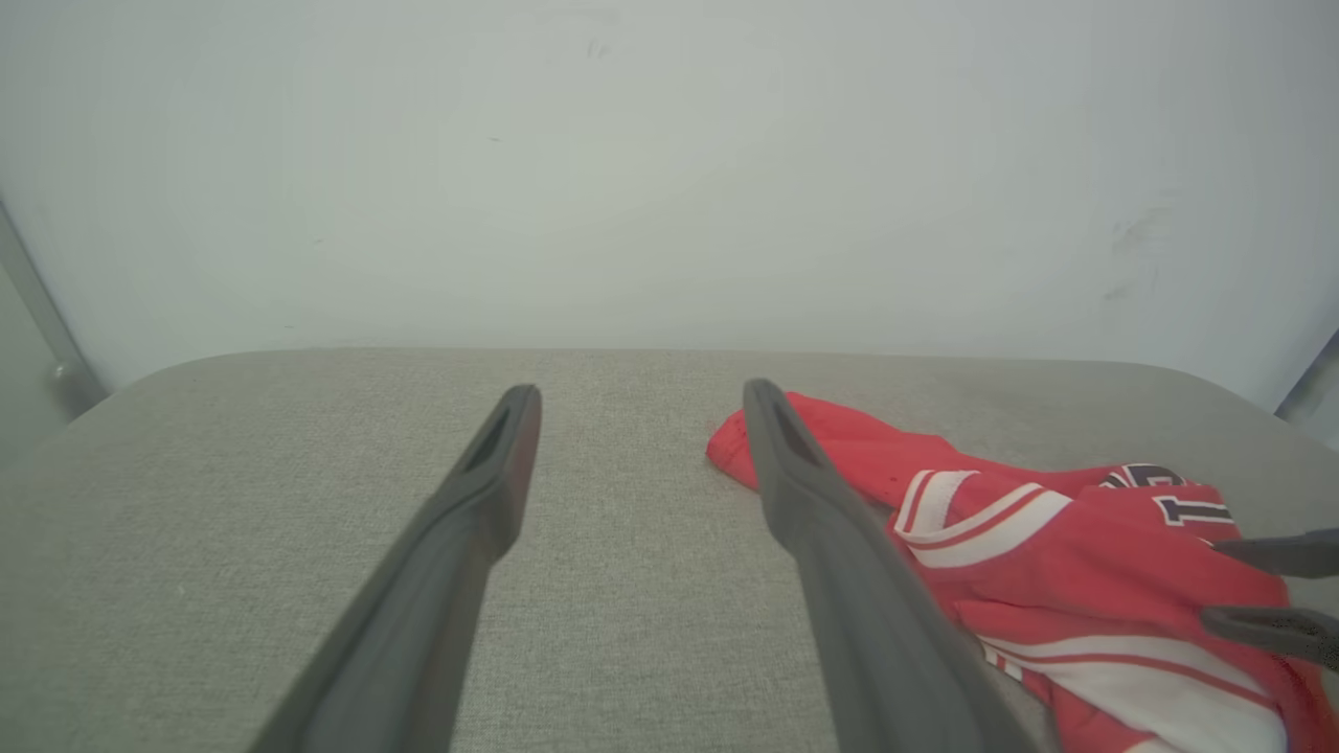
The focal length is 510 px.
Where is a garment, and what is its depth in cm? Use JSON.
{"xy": [1067, 563], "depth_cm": 19.8}
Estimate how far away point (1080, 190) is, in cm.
62.0
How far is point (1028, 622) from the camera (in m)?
0.21
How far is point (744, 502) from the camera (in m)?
0.31
